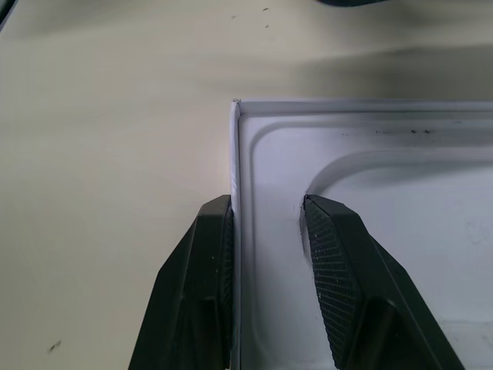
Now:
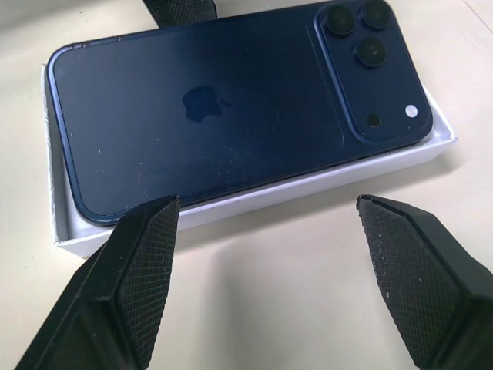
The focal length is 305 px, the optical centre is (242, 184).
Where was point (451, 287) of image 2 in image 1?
on the gripper
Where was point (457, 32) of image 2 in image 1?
out of view
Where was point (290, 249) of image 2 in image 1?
out of view
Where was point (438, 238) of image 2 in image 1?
on the gripper
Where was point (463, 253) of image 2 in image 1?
on the gripper
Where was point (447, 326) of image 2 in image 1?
on the gripper
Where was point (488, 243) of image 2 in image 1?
out of view
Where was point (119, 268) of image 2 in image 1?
on the gripper
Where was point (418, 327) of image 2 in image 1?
on the gripper
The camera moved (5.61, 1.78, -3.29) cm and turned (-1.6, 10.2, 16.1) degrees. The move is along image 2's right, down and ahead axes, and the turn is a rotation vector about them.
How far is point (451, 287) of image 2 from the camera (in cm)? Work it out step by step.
Match in image 1: it moves with the camera, so can't triangulate
Depth ~ 5.9 cm
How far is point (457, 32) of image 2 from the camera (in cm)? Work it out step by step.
Match in image 1: out of view, so can't triangulate
Depth ~ 20.1 cm
